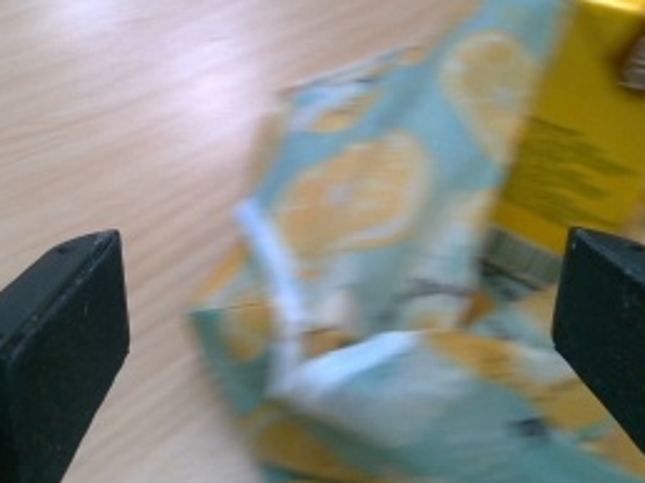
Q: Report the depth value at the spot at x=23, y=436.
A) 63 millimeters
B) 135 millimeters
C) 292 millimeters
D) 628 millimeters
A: A) 63 millimeters
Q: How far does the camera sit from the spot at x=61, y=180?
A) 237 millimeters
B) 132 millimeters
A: A) 237 millimeters
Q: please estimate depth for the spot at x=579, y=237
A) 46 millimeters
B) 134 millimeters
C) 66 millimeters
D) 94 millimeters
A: D) 94 millimeters
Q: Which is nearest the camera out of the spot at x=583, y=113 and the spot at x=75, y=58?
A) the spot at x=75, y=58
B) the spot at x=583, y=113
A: B) the spot at x=583, y=113
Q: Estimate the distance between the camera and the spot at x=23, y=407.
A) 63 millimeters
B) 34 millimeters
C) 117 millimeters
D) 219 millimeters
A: A) 63 millimeters
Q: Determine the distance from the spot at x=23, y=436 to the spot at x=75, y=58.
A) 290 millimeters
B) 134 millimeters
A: A) 290 millimeters
